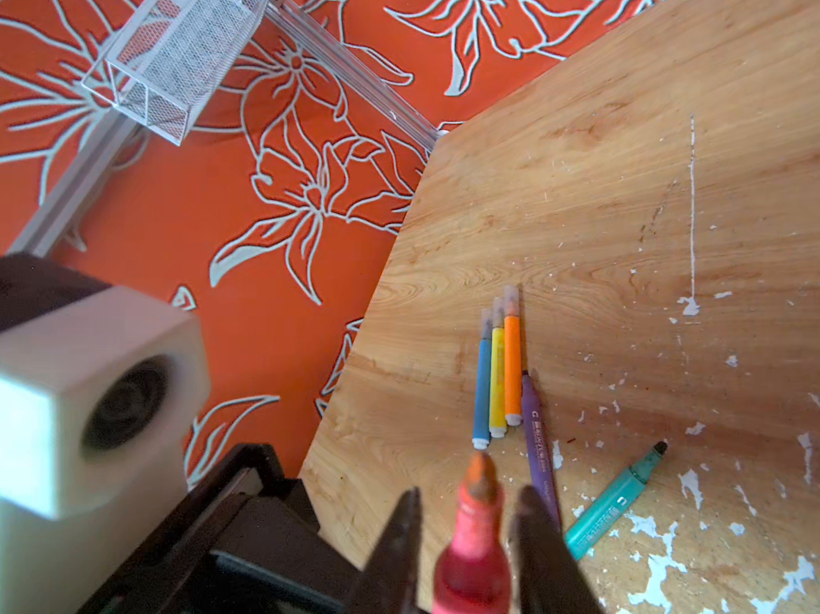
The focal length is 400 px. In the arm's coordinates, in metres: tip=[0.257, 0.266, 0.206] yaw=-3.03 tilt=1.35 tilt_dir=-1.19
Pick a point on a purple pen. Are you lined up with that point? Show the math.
Purple pen: pixel (536, 440)
Spot straight below the gripper: (769, 588)
Gap right in the picture ≈ -0.115 m
Gap up in the picture ≈ 0.097 m
Picture right, in the arm's axes = (cos(yaw), sin(yaw)) = (cos(-3.03), sin(-3.03)) = (-0.994, -0.111)
Picture up, in the arm's axes = (-sin(yaw), cos(yaw)) = (0.111, -0.994)
Move = gap right × picture right + gap up × picture up = -0.115 × (-0.994, -0.111) + 0.097 × (0.111, -0.994) = (0.125, -0.084) m
Goal = tip + move = (0.257, 0.266) + (0.125, -0.084) = (0.382, 0.182) m
Distance to move = √(0.125² + (-0.084)²) = 0.151 m
Lined up (within 0.02 m)? 0.151 ≥ 0.02, so no
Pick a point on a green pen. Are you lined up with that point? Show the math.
Green pen: pixel (611, 505)
Spot straight below the gripper: (769, 588)
Gap right in the picture ≈ -0.063 m
Gap up in the picture ≈ 0.044 m
Picture right, in the arm's axes = (cos(yaw), sin(yaw)) = (cos(-3.03), sin(-3.03)) = (-0.994, -0.111)
Picture up, in the arm's axes = (-sin(yaw), cos(yaw)) = (0.111, -0.994)
Move = gap right × picture right + gap up × picture up = -0.063 × (-0.994, -0.111) + 0.044 × (0.111, -0.994) = (0.068, -0.037) m
Goal = tip + move = (0.257, 0.266) + (0.068, -0.037) = (0.325, 0.229) m
Distance to move = √(0.068² + (-0.037)²) = 0.077 m
Lined up (within 0.02 m)? 0.077 ≥ 0.02, so no
